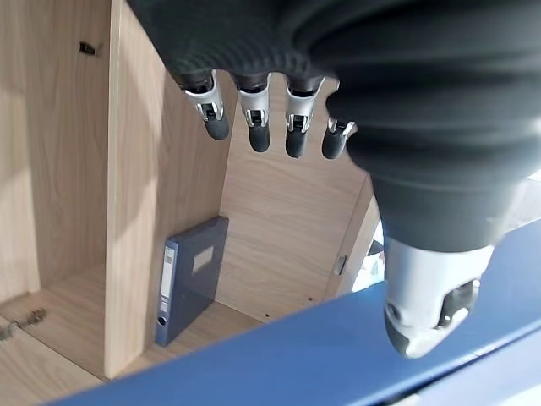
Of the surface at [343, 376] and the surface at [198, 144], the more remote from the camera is the surface at [198, 144].
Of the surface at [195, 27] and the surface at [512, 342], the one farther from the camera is the surface at [512, 342].
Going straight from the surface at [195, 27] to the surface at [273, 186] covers 25.8 in.
